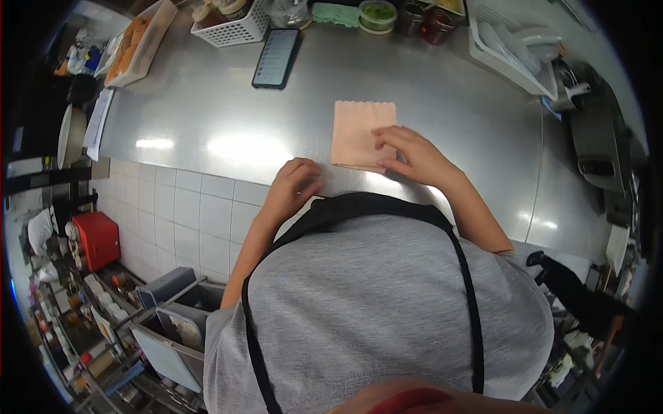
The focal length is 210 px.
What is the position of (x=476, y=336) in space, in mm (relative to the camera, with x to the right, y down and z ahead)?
(113, 99, 114)

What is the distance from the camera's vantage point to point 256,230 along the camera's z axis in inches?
13.49

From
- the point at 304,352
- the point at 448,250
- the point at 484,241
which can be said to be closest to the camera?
the point at 304,352

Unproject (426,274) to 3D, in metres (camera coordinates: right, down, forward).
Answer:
(0.080, 0.054, 0.159)

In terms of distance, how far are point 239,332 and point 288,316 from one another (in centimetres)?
5.4

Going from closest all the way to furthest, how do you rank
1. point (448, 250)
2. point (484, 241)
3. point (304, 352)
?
point (304, 352) → point (448, 250) → point (484, 241)

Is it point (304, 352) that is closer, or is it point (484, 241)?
point (304, 352)

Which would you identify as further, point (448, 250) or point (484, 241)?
point (484, 241)

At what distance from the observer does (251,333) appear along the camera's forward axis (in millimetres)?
157

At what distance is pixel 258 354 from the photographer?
14.3 cm

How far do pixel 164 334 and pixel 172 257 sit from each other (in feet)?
2.783

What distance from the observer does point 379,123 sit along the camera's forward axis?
39.5 centimetres

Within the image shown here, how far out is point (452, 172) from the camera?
0.877 feet

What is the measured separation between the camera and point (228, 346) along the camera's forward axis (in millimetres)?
155

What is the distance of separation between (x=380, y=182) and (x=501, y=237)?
0.874ft

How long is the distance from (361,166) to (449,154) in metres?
0.372

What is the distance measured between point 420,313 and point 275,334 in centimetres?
12.1

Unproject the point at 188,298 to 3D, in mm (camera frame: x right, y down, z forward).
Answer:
(-1008, 624, 1152)

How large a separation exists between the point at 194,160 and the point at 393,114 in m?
1.395

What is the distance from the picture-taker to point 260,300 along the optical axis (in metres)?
0.176

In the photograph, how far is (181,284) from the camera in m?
1.134

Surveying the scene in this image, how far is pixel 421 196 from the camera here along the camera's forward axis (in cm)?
40.7
